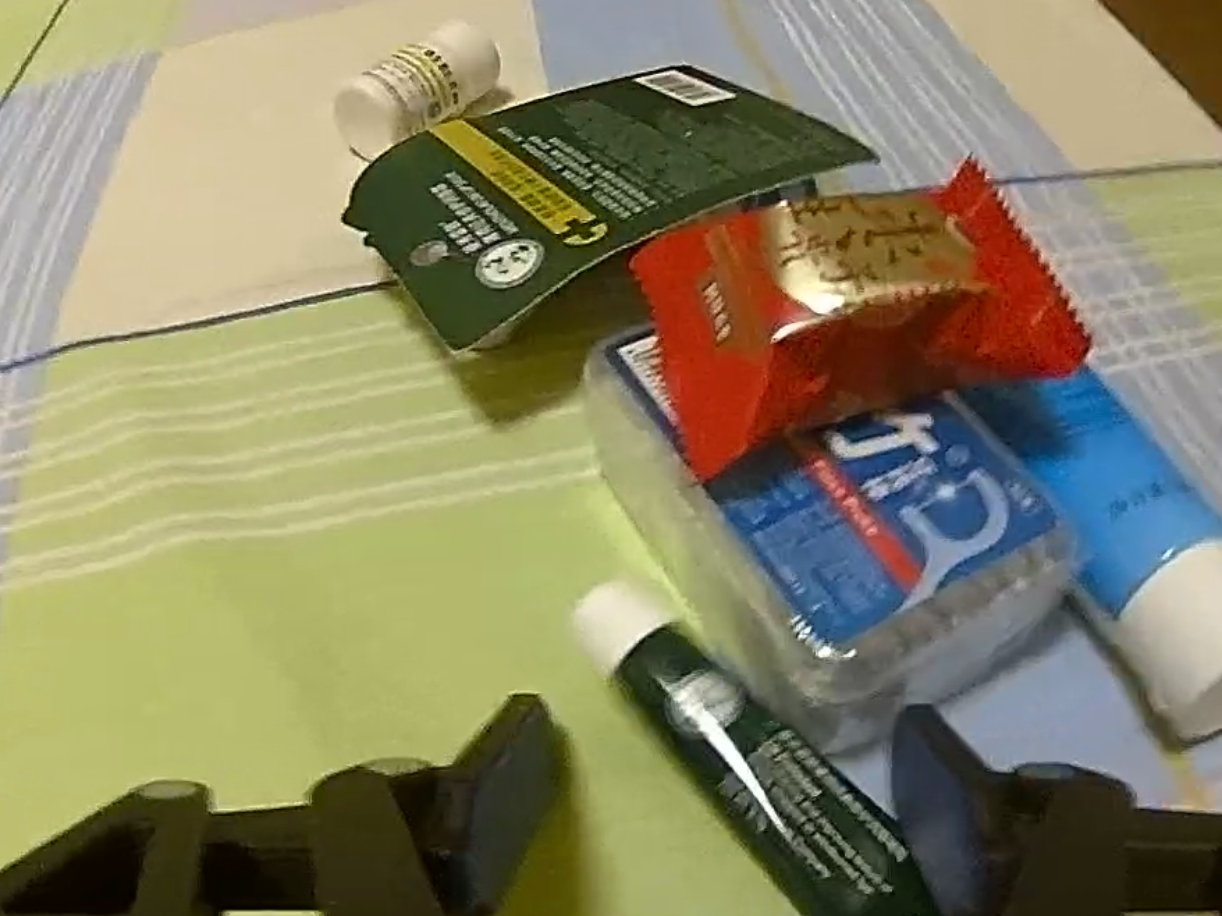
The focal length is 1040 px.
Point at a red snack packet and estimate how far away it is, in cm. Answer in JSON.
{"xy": [835, 305], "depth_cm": 16.0}
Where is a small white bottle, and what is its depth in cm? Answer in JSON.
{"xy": [434, 80], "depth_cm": 27.1}
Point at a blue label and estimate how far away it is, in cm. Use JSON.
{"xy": [867, 512], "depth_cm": 16.6}
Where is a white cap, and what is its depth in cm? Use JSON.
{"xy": [1207, 639], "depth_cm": 15.0}
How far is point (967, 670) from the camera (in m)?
0.173
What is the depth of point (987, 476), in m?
0.172
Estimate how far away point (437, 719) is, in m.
0.173
